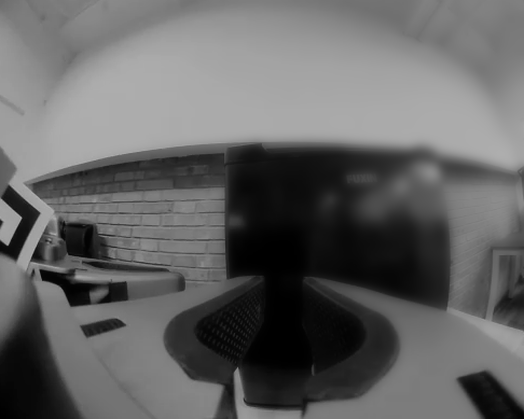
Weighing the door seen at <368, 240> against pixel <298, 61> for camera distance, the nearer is the door seen at <368, 240>.
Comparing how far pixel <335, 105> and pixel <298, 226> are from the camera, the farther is pixel <335, 105>.
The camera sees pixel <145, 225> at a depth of seventy-three centimetres.
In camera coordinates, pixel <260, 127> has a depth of sixty-one centimetres.
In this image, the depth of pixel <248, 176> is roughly twenty-four centimetres.
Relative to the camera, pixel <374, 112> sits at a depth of sixty centimetres.
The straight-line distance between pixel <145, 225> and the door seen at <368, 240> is eighty-nine centimetres.
